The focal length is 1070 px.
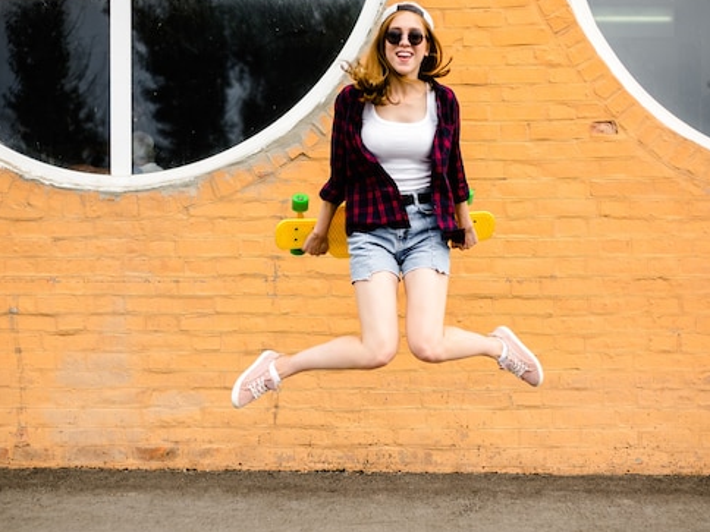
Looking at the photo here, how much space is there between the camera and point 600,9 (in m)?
5.19

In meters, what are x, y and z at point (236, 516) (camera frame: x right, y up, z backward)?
(-0.51, -1.08, -4.61)

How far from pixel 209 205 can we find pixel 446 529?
1.97 metres

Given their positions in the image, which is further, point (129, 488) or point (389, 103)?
point (129, 488)

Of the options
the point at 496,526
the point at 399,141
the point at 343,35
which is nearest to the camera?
the point at 399,141

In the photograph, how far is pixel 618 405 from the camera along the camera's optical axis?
5.14 meters

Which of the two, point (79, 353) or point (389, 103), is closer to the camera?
point (389, 103)

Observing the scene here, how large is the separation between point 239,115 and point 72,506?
203 cm

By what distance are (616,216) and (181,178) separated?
2136mm

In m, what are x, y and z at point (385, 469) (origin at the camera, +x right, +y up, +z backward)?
(0.15, -0.99, -5.21)

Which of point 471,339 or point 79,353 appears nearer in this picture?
point 471,339

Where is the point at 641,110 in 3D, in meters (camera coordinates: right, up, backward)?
(1.38, 0.75, -5.12)

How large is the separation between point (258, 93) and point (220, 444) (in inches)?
69.0

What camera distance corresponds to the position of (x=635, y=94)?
5.14 meters

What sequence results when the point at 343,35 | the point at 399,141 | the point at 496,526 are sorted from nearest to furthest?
the point at 399,141 < the point at 496,526 < the point at 343,35

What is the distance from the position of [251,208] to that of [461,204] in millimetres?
1630

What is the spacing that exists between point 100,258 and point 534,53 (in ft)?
7.72

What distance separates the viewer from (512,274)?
16.9 ft

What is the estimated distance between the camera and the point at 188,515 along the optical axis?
463 centimetres

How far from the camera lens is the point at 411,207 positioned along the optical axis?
12.5ft

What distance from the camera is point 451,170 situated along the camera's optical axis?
3.85 meters

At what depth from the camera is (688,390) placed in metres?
5.13

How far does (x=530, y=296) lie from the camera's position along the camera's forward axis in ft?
16.9
